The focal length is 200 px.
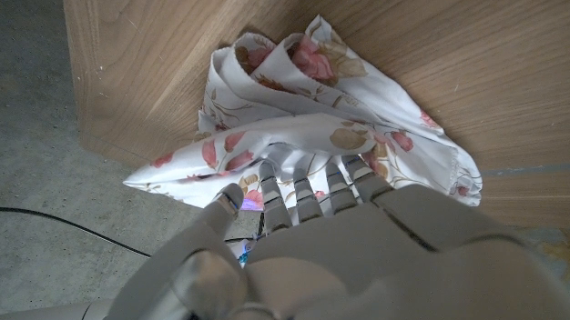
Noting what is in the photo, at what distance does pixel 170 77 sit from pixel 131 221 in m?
0.901

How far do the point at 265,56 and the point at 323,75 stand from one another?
58 mm

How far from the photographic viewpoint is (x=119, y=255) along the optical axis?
2.783ft

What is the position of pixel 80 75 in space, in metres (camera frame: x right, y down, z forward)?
(-0.339, -0.129, 0.330)

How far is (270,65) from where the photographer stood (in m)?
0.179

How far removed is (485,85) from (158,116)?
0.472 meters

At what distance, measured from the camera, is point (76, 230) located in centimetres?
76.9

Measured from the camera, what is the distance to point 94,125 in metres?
0.535

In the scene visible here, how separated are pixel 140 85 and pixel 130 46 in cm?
7.7

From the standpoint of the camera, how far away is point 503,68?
0.168m

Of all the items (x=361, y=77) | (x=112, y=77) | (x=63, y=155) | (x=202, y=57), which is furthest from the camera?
(x=63, y=155)

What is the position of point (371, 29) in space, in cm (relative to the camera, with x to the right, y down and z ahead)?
(6.9, -9.6, 16.7)

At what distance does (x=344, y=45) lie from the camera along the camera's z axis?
174mm

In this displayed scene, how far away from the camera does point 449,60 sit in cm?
17.2

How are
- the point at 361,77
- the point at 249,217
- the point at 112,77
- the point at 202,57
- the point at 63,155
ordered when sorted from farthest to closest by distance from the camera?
1. the point at 249,217
2. the point at 63,155
3. the point at 112,77
4. the point at 202,57
5. the point at 361,77

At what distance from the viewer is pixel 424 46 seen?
168 millimetres

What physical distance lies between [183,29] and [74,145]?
0.950 m

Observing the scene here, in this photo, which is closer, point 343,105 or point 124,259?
point 343,105

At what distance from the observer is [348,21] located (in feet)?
0.544

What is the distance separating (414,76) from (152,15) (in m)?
0.260

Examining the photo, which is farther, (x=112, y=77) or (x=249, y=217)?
(x=249, y=217)

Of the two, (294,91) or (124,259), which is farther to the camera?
(124,259)

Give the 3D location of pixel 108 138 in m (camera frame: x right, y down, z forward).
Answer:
(-0.543, -0.060, 0.610)
